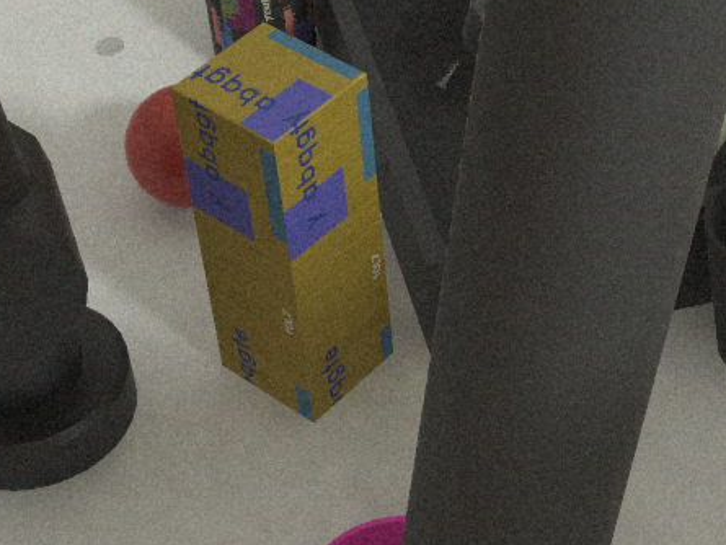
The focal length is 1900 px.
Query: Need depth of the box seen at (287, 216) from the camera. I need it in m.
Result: 0.907m.
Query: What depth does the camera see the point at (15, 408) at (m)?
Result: 0.979m.
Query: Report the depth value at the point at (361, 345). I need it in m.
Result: 1.011m.
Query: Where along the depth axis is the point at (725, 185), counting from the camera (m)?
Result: 0.979m.
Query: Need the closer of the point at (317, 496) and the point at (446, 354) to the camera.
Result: The point at (446, 354).
